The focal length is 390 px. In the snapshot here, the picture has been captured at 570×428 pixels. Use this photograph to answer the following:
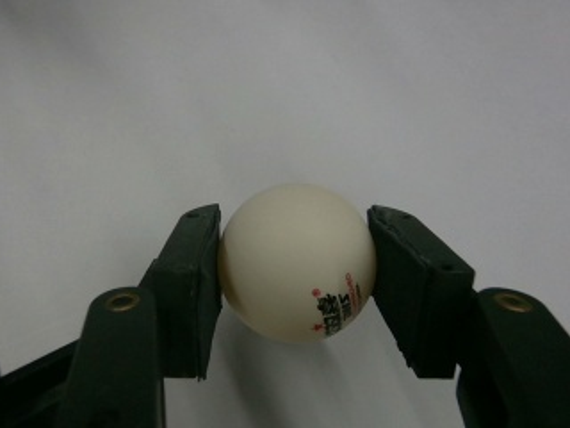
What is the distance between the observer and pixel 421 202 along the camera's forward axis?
0.513 feet

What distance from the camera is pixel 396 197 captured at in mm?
155

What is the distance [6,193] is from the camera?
0.411 feet

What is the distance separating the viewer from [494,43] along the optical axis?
0.213 m

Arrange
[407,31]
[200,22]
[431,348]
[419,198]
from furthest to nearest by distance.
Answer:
[407,31] > [200,22] > [419,198] > [431,348]

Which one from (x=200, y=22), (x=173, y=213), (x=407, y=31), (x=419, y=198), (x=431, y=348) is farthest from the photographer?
(x=407, y=31)

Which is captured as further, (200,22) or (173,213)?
(200,22)

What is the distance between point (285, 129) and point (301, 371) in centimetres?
9.3

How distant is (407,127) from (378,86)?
2.5cm

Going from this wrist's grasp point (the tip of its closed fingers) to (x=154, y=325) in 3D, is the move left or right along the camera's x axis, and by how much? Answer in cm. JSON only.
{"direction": "left", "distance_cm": 2.2}

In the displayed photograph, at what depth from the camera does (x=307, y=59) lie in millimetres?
181

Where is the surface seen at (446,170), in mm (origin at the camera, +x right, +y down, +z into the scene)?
(67, -18, 166)

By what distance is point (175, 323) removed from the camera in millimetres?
67

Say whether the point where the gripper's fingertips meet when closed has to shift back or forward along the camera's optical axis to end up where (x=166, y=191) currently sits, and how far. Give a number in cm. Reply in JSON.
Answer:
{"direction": "forward", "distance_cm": 2.4}

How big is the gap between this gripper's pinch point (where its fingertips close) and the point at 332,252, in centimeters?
4.2

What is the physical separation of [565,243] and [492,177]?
3.7cm

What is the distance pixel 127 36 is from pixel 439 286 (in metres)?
0.165

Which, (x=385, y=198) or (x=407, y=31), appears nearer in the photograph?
(x=385, y=198)

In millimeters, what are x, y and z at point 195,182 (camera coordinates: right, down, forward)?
(-33, -11, 141)

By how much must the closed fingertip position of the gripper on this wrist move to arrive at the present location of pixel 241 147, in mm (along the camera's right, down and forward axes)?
(-20, -33, 39)

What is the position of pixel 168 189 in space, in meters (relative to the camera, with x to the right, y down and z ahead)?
(-0.042, -0.009, 0.138)

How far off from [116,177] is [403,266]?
0.105m

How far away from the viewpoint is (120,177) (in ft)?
0.446

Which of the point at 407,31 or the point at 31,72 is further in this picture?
the point at 407,31

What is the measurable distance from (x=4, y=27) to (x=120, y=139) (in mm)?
77

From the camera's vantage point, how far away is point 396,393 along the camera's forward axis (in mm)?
122

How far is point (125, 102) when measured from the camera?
0.151 metres
